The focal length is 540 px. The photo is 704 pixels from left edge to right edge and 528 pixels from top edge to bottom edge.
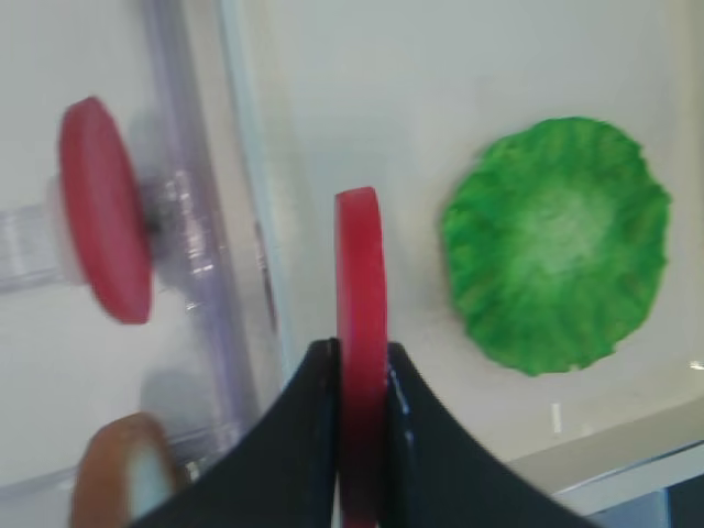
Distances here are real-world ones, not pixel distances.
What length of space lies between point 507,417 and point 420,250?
0.100 m

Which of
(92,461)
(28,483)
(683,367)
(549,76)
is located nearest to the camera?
(92,461)

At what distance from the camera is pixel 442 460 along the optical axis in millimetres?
73

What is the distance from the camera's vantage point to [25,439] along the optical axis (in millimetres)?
234

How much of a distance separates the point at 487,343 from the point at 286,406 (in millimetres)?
182

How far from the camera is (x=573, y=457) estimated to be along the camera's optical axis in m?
0.287

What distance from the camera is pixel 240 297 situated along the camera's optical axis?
0.250m

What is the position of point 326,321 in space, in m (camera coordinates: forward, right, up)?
(0.258, -0.013, -0.039)

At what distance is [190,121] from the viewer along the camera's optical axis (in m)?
0.242

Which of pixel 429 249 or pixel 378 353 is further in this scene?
pixel 429 249

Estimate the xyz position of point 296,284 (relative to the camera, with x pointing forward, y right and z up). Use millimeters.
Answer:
(254, -27, -21)

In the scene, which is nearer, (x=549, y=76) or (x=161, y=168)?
(x=161, y=168)

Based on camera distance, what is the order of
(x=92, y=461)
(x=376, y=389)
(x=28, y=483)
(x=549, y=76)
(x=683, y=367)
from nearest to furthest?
(x=376, y=389) < (x=92, y=461) < (x=28, y=483) < (x=549, y=76) < (x=683, y=367)

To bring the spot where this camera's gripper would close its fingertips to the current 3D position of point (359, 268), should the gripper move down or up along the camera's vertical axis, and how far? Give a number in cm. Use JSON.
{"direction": "up", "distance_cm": 2.3}

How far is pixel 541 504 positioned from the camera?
0.204 ft

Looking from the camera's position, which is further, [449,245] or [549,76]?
[549,76]

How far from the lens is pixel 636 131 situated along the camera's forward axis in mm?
284

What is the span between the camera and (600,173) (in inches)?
10.27

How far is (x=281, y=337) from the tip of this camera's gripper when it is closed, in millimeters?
137

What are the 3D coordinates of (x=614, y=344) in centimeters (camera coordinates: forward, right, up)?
(26.9, 12.9, -5.2)

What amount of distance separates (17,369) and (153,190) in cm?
9.5

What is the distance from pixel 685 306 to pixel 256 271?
0.775 feet

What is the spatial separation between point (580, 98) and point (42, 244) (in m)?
0.262

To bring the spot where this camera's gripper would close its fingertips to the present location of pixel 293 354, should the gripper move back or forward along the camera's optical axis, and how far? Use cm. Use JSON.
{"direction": "forward", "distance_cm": 13.2}

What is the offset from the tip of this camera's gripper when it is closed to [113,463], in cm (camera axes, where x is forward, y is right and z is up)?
(5.7, -7.9, -4.5)

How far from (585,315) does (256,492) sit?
0.236 meters

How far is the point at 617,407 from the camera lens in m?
0.297
